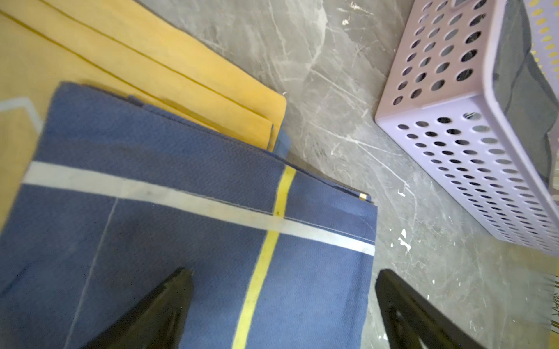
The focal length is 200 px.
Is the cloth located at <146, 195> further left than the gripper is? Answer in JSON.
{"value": true}

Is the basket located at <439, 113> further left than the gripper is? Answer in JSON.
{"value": false}

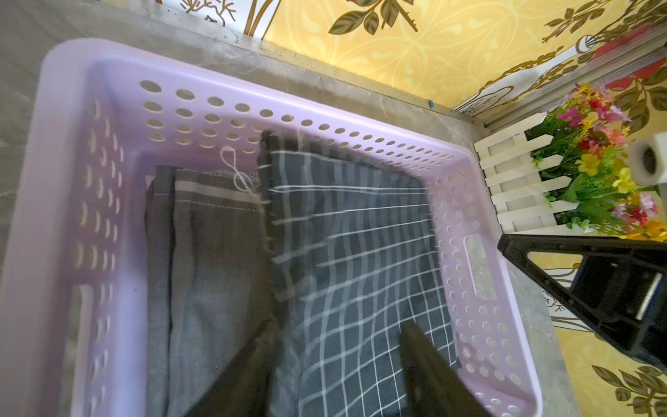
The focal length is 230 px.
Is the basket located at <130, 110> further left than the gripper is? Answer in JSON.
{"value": true}

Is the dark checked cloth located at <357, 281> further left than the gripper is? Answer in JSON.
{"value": false}

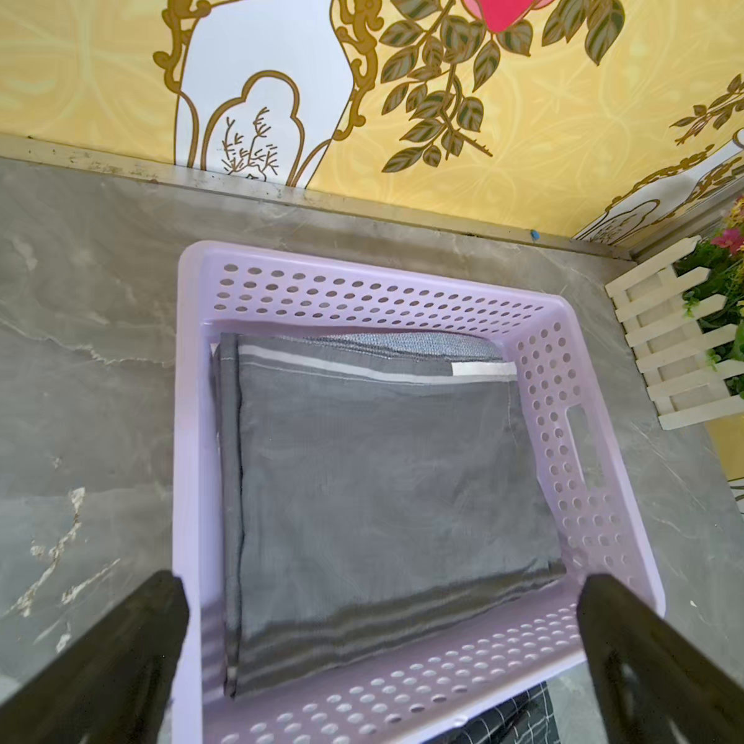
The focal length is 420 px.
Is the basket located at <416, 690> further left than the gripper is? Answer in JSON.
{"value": false}

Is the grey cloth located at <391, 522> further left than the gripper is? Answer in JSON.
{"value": false}

